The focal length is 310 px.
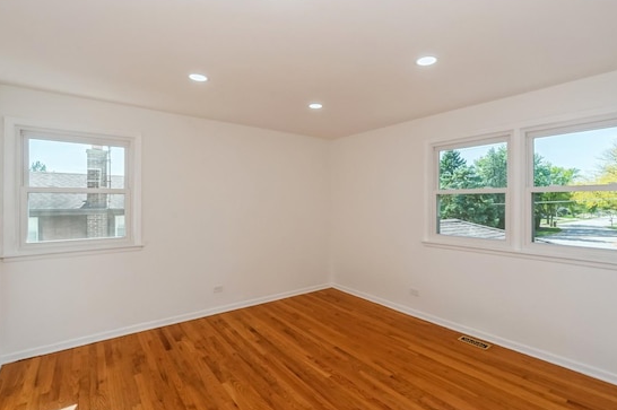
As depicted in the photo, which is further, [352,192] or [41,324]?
[352,192]

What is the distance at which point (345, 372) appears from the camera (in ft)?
8.57

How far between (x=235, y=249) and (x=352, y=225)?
5.89 ft

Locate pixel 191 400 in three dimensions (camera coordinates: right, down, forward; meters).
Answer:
(-0.85, 1.43, 2.29)

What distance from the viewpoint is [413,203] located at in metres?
3.90

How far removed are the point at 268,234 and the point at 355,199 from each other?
1.43 metres

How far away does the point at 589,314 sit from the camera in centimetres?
250

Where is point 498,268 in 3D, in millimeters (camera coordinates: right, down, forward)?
(1973, 655, 3077)

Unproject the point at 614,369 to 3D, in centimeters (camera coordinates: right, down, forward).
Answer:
(249, 134, 237)

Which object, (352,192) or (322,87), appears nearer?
(322,87)

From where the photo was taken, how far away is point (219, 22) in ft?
5.94

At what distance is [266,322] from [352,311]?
1.13 m

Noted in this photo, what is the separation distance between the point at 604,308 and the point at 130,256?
454 centimetres

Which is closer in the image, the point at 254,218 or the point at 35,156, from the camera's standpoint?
the point at 35,156

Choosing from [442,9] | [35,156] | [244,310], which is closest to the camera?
[442,9]

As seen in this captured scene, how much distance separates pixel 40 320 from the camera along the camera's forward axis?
3.01m

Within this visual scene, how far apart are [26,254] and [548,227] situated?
16.1 ft

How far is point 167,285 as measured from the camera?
12.1 ft

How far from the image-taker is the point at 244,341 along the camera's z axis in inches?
126

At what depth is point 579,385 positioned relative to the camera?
7.68ft

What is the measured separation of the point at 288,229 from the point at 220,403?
269 cm

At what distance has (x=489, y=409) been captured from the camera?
211 centimetres

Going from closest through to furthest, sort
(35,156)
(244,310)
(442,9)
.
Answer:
(442,9) < (35,156) < (244,310)
